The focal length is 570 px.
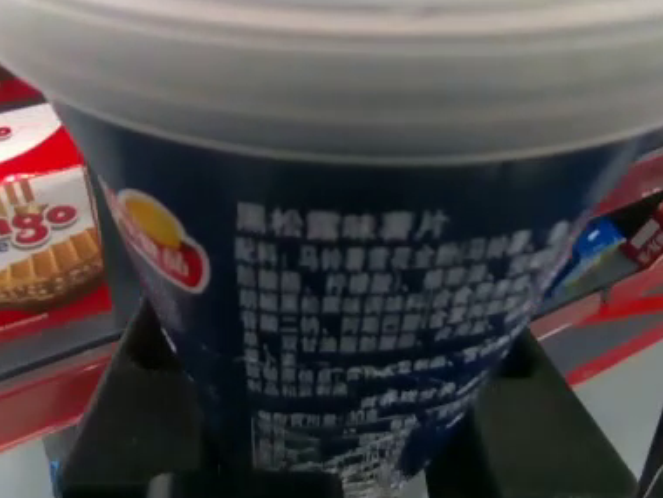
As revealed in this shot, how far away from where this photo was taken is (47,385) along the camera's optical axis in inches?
13.78

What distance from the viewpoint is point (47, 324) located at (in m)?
0.35

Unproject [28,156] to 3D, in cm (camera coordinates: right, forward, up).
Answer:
(-14.5, 25.8, 4.4)

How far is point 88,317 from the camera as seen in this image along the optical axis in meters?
0.37

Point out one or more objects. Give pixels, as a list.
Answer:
- can (353,294)

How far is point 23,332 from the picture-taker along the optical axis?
349 mm

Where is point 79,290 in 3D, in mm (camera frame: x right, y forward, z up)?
(-158, 345, -27)

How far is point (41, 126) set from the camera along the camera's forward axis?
0.27 metres

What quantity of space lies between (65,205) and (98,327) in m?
0.11

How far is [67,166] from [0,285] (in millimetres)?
95

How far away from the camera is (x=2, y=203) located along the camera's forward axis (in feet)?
0.86

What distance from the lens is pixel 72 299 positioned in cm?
34.7

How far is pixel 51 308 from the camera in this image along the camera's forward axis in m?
0.34
